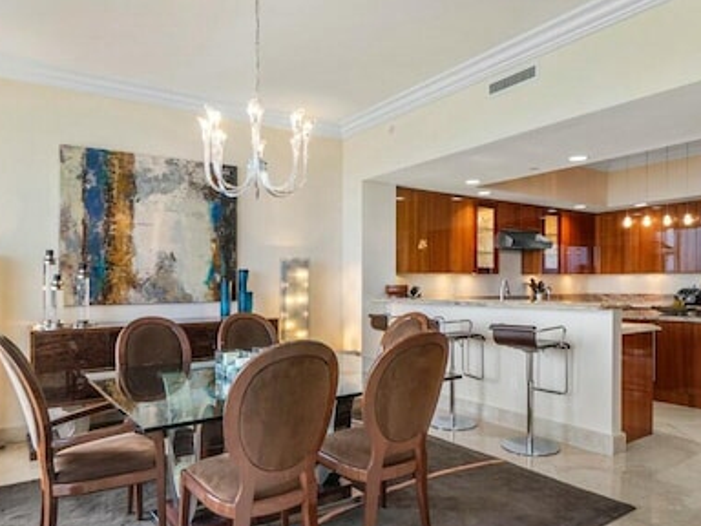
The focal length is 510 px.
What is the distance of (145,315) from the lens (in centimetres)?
485

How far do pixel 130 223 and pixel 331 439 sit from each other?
317 centimetres

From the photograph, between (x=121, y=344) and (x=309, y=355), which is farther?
(x=121, y=344)

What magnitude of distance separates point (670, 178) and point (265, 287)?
581cm

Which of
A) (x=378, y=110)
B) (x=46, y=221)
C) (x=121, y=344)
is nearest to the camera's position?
(x=121, y=344)

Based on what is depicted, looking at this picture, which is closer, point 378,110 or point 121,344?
point 121,344

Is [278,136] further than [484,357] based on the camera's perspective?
Yes

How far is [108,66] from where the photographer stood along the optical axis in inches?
178

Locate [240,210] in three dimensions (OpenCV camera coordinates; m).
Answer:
(-1.12, -0.52, 5.41)

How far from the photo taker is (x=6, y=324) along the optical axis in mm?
4400

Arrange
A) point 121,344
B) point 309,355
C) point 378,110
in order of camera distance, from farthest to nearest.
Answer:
1. point 378,110
2. point 121,344
3. point 309,355

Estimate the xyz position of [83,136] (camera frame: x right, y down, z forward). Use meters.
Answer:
(-2.32, -1.09, 4.73)

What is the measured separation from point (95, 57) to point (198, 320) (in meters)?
2.30

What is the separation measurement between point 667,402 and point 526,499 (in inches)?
130

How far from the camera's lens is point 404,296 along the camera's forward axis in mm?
5891

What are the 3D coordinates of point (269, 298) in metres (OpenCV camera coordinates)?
(-0.86, 0.40, 5.54)

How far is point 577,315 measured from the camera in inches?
159

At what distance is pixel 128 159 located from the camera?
4861mm

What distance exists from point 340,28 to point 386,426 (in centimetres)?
279

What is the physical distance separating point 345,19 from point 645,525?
3.59 m

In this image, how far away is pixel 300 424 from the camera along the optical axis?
198 centimetres

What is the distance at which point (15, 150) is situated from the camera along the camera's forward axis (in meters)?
4.49

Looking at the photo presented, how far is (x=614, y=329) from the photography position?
3.77 meters
